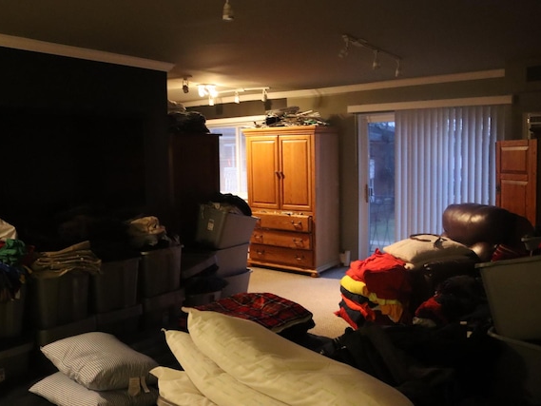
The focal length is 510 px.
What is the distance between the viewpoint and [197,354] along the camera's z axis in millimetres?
1782

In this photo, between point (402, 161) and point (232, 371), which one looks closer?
point (232, 371)

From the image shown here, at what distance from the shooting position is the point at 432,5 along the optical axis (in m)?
2.86

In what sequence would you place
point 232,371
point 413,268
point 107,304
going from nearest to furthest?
point 232,371 → point 107,304 → point 413,268

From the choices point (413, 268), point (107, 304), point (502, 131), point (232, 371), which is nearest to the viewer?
point (232, 371)

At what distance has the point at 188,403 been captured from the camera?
1.66 metres

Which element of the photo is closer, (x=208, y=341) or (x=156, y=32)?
(x=208, y=341)

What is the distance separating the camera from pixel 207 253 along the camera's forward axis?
4.35 meters

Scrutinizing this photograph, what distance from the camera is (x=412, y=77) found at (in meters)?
5.69

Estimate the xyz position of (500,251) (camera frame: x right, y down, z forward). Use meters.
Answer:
(1.45, 0.31, 3.23)

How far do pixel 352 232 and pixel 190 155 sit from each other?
108 inches

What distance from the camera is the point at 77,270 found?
305cm

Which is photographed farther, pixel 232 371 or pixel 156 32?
pixel 156 32

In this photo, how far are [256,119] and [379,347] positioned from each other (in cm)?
575

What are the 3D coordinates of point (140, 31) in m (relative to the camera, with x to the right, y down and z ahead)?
(-0.85, -1.11, 3.29)

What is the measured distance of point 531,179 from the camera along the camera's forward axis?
12.2ft

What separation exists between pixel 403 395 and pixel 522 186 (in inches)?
119

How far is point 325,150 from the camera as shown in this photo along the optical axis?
6.29 metres

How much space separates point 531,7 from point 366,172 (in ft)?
11.6

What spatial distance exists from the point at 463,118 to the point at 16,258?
463 cm

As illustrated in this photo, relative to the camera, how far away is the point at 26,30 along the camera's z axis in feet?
10.5

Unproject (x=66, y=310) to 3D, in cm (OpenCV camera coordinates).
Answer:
(-122, 64, 302)

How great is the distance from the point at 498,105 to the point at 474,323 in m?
3.62
